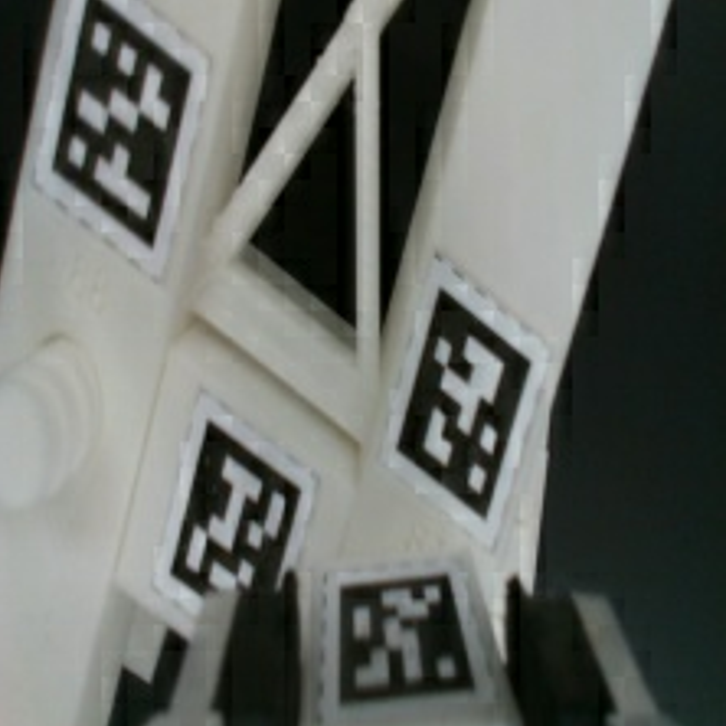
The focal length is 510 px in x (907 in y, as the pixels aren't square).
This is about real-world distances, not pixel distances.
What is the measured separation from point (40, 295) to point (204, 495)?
0.04 m

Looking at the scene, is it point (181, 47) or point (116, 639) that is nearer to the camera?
point (181, 47)

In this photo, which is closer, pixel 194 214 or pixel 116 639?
pixel 194 214

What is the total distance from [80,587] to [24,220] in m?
0.04

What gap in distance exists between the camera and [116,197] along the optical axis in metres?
0.10

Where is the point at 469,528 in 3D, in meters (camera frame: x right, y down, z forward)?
(0.022, 0.019, 0.105)

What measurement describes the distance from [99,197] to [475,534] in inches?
3.18

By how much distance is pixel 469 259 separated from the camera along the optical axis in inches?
3.88

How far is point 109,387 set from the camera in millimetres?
100

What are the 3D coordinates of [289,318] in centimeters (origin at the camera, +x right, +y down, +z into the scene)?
(-1.5, -0.5, 10.8)

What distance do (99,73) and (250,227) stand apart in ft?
0.10

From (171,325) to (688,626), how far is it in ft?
0.65

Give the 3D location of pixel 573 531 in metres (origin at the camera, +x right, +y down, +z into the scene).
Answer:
(0.078, 0.035, 0.190)

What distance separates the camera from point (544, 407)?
0.10 m

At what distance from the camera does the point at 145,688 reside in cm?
21.3

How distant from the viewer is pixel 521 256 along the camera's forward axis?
98mm

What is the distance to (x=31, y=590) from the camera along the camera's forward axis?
0.342 feet

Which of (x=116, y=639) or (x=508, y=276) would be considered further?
(x=116, y=639)

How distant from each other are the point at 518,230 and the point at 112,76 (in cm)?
7.6

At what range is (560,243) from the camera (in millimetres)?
98

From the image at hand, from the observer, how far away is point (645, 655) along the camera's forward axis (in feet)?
0.65
